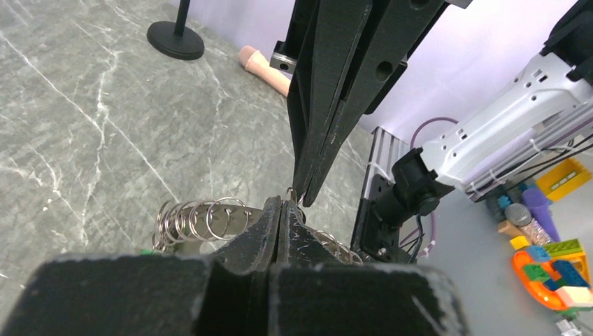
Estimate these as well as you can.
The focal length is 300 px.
I want to know how far the surface at (403, 316) is from the camera. (in mm) Answer: about 30 millimetres
Tell me if the surface at (207, 82) is beyond 1300 millimetres from the camera. Answer yes or no. Answer: no
depth from camera for the surface at (424, 45)
(in mm) Answer: about 634 millimetres
I want to know how far the surface at (323, 110) is from the camera. (in mm) Answer: about 150 millimetres
If I'm looking through this camera, how far away is the surface at (545, 300)? (in mm) Answer: about 605 millimetres
is the camera less than 200 millimetres away from the surface at (36, 100)
Answer yes or no. Answer: no
Tell me the distance from the camera to the surface at (238, 110). (in mm) Answer: about 572 millimetres
